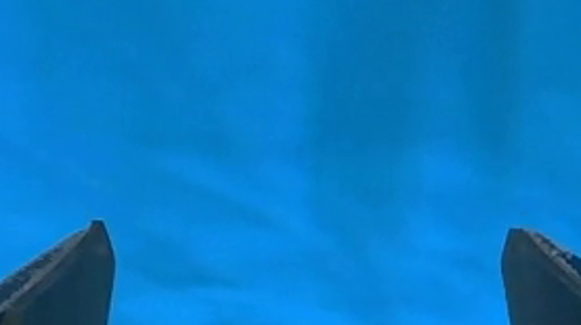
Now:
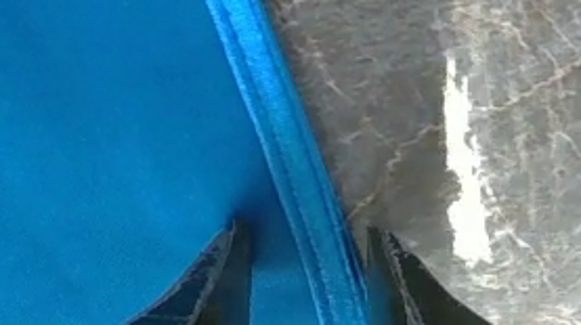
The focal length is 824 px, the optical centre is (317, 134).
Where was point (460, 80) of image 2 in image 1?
out of view
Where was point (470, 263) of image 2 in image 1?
out of view
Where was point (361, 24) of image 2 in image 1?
out of view
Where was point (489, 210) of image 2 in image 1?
out of view
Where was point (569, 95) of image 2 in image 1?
out of view
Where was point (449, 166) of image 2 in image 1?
out of view
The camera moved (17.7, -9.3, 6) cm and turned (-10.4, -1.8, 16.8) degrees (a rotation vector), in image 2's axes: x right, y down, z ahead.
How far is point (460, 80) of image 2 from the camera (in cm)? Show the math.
Match in image 1: out of view, so can't triangulate
Depth ≈ 14.0 cm
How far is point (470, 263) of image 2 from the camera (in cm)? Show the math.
Match in image 1: out of view, so can't triangulate
Depth ≈ 15.4 cm
